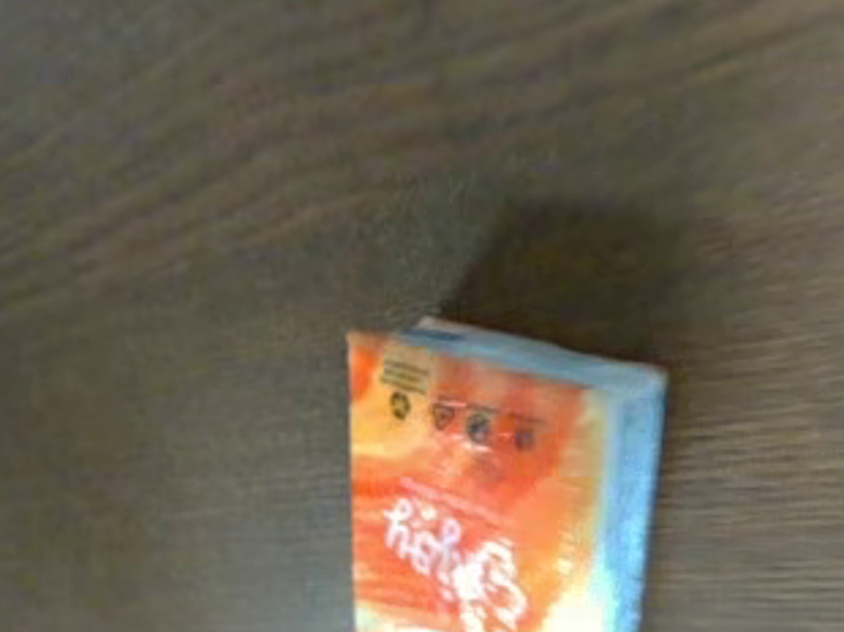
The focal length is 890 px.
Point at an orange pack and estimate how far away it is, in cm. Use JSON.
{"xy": [507, 426], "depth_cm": 13.5}
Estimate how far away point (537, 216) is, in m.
0.159
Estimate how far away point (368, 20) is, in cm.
16.7
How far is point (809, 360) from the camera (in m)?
0.140
